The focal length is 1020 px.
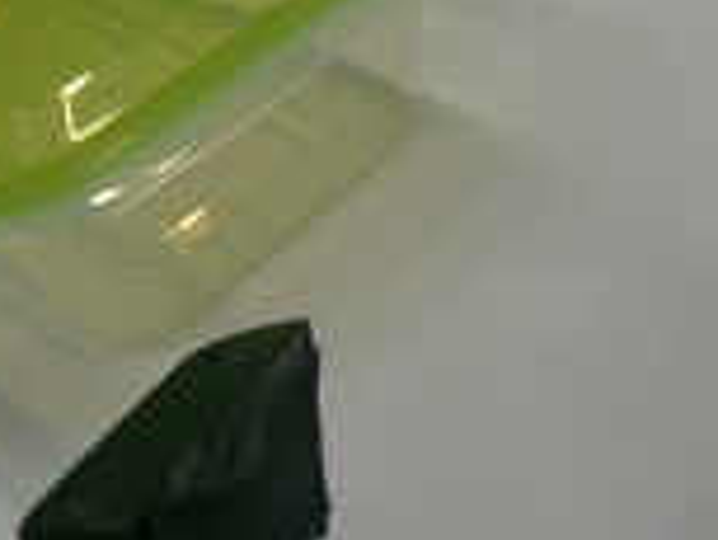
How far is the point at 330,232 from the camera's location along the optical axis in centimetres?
20.6

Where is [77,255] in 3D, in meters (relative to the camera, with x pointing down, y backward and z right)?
(-0.002, -0.216, -0.053)

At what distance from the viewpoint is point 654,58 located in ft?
0.72

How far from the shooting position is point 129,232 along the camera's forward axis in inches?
8.50

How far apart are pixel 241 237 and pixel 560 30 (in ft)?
0.29

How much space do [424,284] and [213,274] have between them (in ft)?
0.13

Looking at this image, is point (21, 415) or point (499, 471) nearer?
point (499, 471)

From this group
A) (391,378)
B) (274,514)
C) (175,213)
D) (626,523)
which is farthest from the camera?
(175,213)

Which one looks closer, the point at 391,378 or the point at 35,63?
the point at 391,378

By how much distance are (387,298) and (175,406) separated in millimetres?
108

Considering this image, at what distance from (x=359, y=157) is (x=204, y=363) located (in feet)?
0.43

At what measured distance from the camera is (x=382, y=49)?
239mm

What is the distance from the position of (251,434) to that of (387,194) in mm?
129

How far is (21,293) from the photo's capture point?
21.3 cm

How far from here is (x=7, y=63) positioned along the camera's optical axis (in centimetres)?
25.3

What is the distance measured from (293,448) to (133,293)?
0.12 metres

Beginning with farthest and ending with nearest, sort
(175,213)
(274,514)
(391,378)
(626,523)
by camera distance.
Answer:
(175,213) → (391,378) → (626,523) → (274,514)

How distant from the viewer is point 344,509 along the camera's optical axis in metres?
0.17

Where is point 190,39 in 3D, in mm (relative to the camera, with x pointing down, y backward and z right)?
(-35, -167, -24)

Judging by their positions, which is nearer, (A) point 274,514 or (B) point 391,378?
(A) point 274,514

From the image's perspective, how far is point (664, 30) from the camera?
227mm

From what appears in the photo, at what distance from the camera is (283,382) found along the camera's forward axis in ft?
0.30

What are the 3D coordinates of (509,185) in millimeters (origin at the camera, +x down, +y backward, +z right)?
(-17, -204, 30)
